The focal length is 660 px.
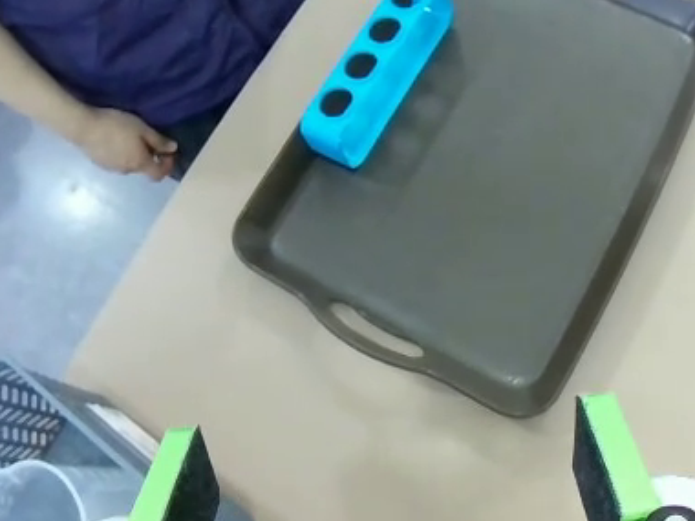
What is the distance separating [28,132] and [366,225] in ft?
5.652

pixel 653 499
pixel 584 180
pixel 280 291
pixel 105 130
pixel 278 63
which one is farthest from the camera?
pixel 105 130

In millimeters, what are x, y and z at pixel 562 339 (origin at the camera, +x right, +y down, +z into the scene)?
(159, 59, 473)

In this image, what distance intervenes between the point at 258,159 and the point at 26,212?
1482 mm

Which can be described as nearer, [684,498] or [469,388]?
[684,498]

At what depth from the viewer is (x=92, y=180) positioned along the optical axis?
1.756 meters

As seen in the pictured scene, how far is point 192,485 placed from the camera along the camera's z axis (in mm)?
121

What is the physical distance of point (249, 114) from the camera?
59.9 centimetres

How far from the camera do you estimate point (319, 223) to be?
0.548 meters

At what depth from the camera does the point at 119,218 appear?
5.569 feet

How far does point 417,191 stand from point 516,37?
0.554ft

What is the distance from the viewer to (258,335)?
536 millimetres

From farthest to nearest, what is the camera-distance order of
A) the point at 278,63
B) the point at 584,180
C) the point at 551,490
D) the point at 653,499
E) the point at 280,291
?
the point at 278,63, the point at 280,291, the point at 584,180, the point at 551,490, the point at 653,499

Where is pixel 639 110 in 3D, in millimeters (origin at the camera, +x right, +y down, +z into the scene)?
(243, -123, 506)

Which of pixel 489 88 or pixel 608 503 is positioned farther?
pixel 489 88

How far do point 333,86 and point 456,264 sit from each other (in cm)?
16.9

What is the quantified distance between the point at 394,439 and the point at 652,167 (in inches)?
11.44

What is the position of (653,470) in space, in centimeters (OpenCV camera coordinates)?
(22.3, 15.4, 43.3)

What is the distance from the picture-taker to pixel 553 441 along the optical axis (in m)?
0.458

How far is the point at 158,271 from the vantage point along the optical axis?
0.576 meters

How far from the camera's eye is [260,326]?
1.764ft

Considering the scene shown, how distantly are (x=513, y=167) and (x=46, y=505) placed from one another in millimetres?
461
